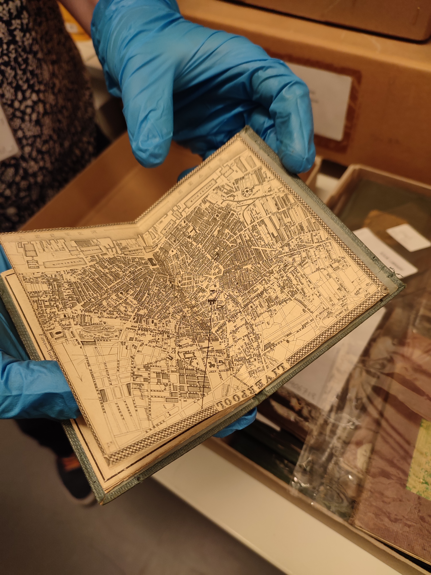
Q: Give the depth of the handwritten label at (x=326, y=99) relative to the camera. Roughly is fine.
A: 0.37 m
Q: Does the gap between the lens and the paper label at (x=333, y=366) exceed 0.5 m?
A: No
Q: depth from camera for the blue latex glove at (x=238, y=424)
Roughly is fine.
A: 0.26 m
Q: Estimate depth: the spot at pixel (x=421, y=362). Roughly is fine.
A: 0.30 m
